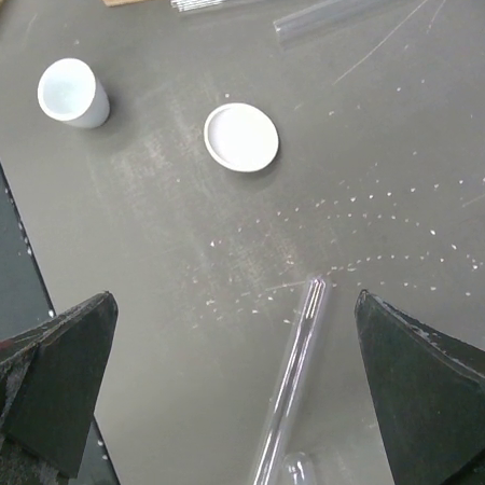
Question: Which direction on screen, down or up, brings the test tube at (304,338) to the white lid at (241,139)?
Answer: up

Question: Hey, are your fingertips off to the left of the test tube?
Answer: yes

